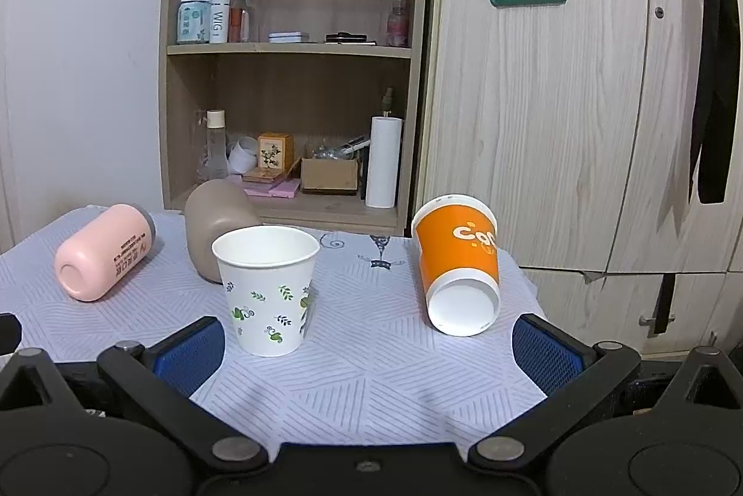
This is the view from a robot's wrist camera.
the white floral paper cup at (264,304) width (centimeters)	6.2
